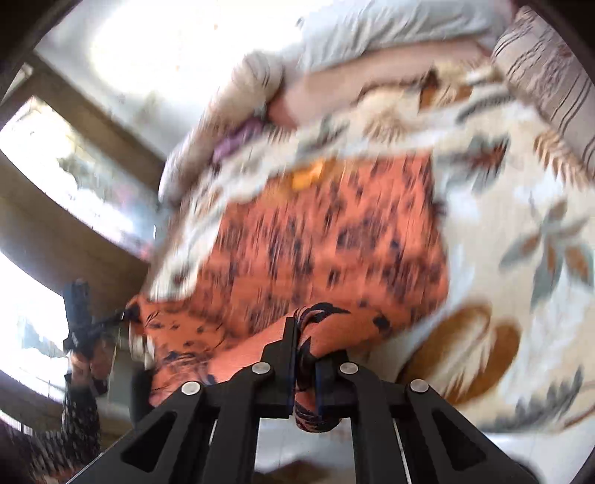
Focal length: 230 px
Looking at this photo, what's the depth of pixel (205, 159)? Give it in cm. Roughly is fine.
Maybe 74 centimetres.
Guess how far pixel (343, 170) is from the lens. Give it in cm. Roughly is fine.
That's 39 centimetres.
Next, the distance between pixel (205, 159) and pixel (343, 170). Give it in cm. Roughly is fine.
Approximately 61 centimetres.
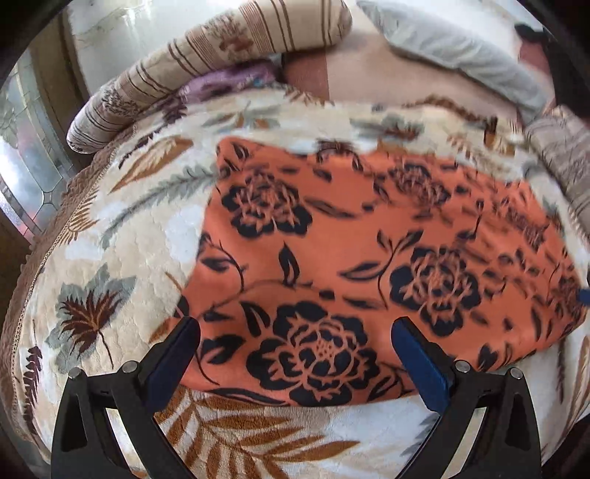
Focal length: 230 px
Looking at this photo, what's the depth of pixel (285, 362)? Give it in cm. Roughly is fine.
Maybe 12 centimetres.
Guess how far pixel (398, 343) is from the lens. Give it in cm. Roughly is fine.
That's 10 centimetres.
Next, the distance between pixel (285, 362) and pixel (398, 343). Give it in cm. Roughly is fine.
Approximately 6 centimetres.
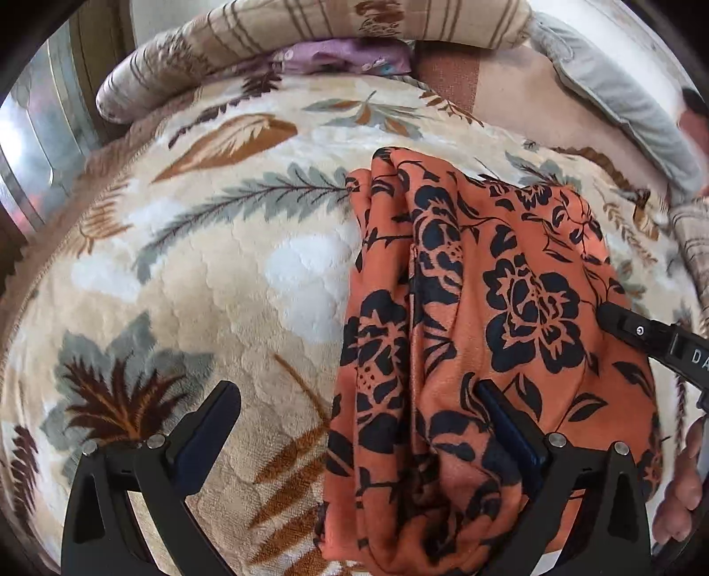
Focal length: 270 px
Looking at this photo, what's the depth of pixel (347, 138)? Give it in cm. Roughly is fine.
Maybe 25 centimetres.
Guess how far pixel (504, 289) is from the lens. Give it in cm. Roughly is fine.
That's 11 centimetres.
Next, the distance between pixel (569, 266) and pixel (347, 138). Give it in cm. Roughly is fine.
Approximately 24 centimetres.
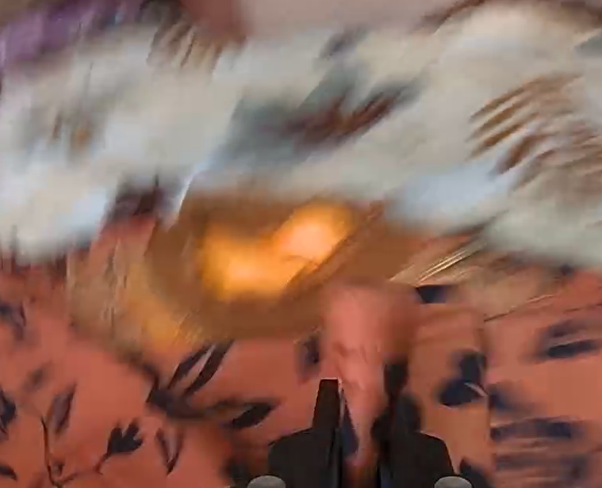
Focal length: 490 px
Looking at this photo, what's the depth of pixel (260, 261)? Give it in cm. Roughly is fine.
Maybe 27 centimetres.
Guess how far pixel (363, 99) is from the lens. Give it in cm. Roughly is fine.
That's 37 centimetres.
Next, the distance between pixel (363, 99) and pixel (260, 261). Give it in cm. Roughly is fine.
Approximately 17 centimetres.
